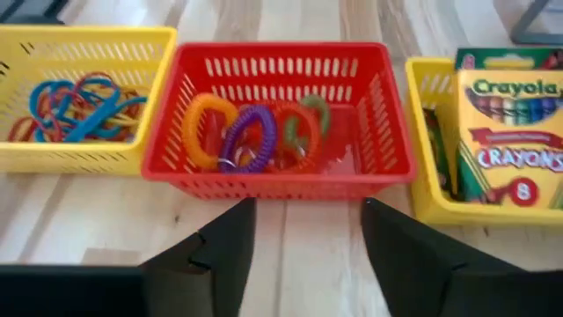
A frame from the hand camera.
the Crayola crayon box seen at column 508, row 99 distance (gripper tips) ... 164 mm
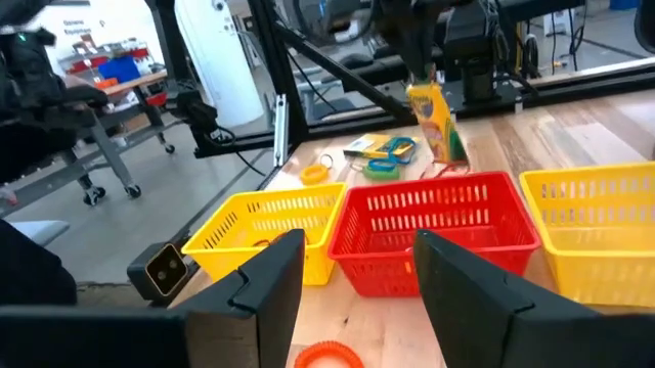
the red tray seen at column 467, row 208 distance (gripper tips) ... 250 mm
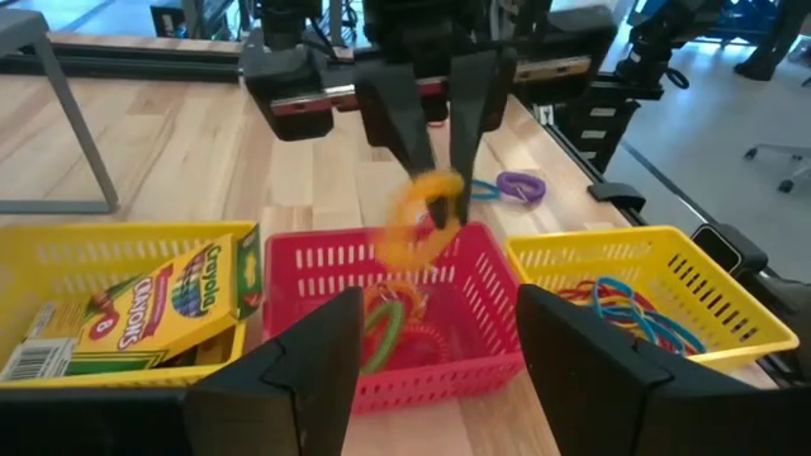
the red tray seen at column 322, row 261 distance (gripper tips) ... 183 mm
